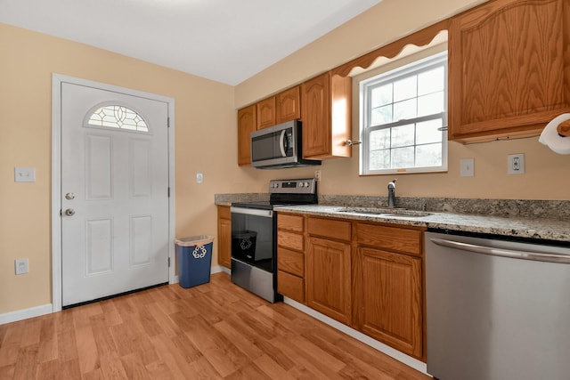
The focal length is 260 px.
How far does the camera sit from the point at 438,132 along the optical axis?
2.05 metres

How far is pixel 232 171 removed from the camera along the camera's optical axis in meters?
3.59

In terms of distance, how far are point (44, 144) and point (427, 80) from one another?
10.8ft

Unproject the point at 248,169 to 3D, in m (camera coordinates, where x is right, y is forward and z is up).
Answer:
(-0.52, 3.74, 0.29)

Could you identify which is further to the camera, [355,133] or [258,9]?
[355,133]

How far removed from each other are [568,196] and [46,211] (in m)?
3.78

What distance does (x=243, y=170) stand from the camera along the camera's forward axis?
3.70 m

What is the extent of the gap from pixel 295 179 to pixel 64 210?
225cm

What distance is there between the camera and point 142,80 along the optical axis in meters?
2.87

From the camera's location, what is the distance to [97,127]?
8.45ft

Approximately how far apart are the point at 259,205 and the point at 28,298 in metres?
2.13

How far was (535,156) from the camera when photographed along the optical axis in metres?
1.57

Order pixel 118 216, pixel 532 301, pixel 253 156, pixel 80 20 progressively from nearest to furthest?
pixel 532 301 → pixel 80 20 → pixel 118 216 → pixel 253 156

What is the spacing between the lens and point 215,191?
3.43 m

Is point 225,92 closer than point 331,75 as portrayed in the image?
No

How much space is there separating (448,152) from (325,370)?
167 cm

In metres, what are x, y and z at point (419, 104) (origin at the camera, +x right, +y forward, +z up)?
(1.11, 2.18, 0.71)

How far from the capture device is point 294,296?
2.29 m

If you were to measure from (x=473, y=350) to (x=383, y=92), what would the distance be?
2.02m

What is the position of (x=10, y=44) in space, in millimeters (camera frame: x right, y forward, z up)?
(-2278, 2193, 1211)

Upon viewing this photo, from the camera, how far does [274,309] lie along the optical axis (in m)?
2.36

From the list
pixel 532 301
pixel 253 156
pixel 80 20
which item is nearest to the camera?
pixel 532 301

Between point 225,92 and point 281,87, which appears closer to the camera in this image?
point 281,87
